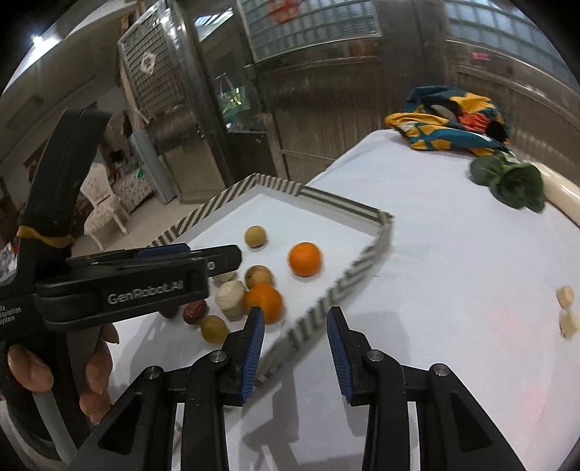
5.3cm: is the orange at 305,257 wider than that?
No.
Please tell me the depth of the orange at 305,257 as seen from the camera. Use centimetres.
20
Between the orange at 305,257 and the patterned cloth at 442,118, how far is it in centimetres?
44
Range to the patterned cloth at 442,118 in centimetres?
32
